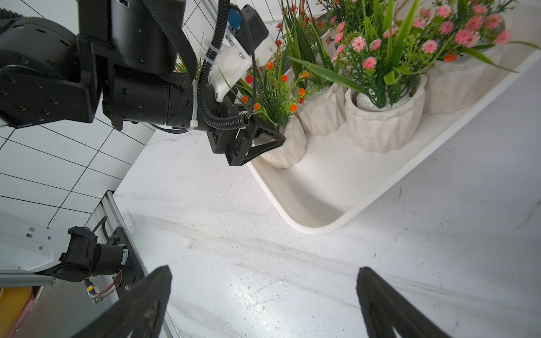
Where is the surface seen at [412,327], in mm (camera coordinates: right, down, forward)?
(48, 50, 66)

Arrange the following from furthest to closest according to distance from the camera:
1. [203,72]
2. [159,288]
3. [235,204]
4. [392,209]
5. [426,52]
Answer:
[235,204], [392,209], [203,72], [426,52], [159,288]

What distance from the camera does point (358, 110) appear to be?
0.247 meters

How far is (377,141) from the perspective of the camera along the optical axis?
268 mm

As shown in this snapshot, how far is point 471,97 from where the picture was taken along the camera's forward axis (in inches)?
9.48

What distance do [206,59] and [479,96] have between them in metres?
0.325

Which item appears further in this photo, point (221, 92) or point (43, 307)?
point (43, 307)

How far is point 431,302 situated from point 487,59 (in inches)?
8.89

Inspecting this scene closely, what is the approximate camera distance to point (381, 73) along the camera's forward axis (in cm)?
20.8

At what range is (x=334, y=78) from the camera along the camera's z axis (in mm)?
236

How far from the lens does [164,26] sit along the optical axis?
0.153 m

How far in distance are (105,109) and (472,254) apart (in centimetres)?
41.4

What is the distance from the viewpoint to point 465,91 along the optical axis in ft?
0.768

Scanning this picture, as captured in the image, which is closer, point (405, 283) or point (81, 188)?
point (405, 283)

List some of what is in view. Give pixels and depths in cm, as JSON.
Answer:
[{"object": "storage box", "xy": [317, 227], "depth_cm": 21.9}, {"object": "potted gypsophila", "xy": [292, 149], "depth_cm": 31.9}]

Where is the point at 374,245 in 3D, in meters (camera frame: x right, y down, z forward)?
(0.134, 0.093, 0.252)

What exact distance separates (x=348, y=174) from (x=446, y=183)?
0.369ft

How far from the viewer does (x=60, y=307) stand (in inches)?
19.77
